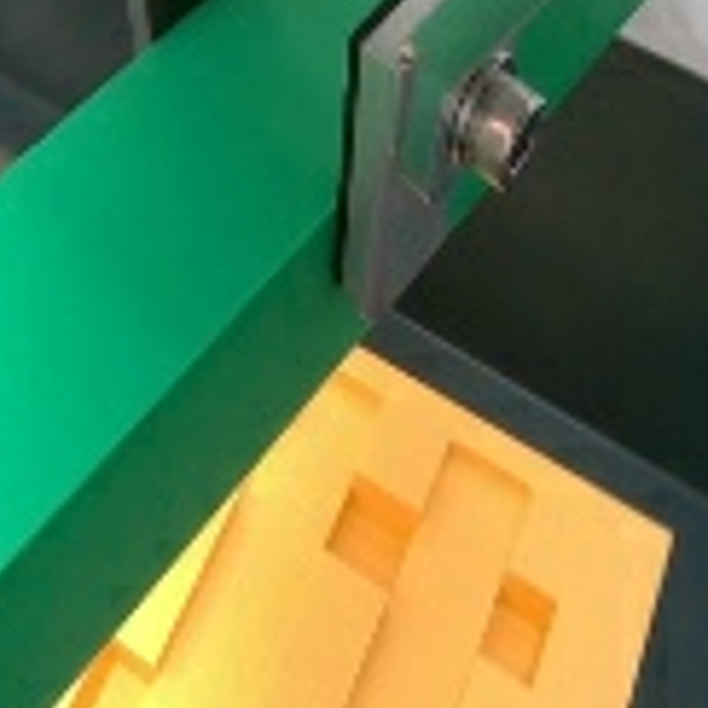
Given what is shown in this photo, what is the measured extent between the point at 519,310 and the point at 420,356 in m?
0.059

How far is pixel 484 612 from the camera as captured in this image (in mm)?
400

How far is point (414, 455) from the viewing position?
0.417m

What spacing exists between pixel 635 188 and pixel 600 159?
17mm

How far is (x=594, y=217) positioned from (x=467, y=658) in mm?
158

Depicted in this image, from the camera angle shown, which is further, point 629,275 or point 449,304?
point 449,304

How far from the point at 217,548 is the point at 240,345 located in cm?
27.3

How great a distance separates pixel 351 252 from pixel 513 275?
328 millimetres

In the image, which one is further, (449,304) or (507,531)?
(449,304)

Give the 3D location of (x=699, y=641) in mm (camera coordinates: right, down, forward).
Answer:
(161, 102, 451)

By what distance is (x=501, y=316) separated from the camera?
481 millimetres

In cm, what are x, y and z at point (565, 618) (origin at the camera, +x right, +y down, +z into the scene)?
(8.7, 8.2, 39.0)

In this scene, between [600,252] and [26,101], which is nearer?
[600,252]

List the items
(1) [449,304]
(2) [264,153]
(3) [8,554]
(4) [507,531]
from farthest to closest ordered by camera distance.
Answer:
1. (1) [449,304]
2. (4) [507,531]
3. (2) [264,153]
4. (3) [8,554]

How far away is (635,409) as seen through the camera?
47.3cm

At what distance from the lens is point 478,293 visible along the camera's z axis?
479mm

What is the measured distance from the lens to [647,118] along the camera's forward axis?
1.273 feet

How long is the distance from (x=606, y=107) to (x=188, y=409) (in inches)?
11.90

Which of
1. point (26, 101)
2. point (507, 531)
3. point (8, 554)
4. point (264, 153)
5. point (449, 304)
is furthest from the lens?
point (26, 101)

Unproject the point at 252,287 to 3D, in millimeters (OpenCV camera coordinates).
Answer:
(-15, -7, 134)

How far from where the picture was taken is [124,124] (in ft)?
0.484

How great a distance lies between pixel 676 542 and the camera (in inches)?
18.60

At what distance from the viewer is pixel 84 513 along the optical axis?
0.393ft
